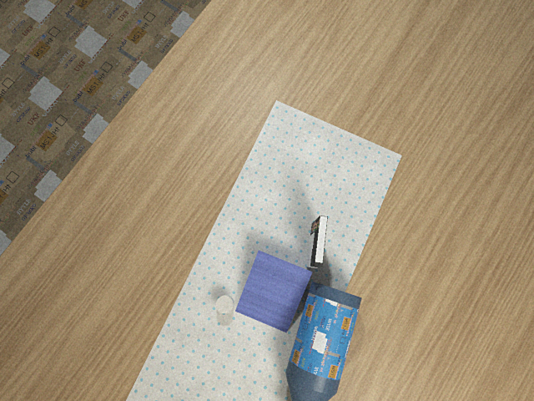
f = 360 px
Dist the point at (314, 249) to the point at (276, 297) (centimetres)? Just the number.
10

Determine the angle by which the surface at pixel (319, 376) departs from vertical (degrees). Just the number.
86

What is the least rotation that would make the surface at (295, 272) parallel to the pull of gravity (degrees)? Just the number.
68

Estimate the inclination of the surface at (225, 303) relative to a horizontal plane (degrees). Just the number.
0

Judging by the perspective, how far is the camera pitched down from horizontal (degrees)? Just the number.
79

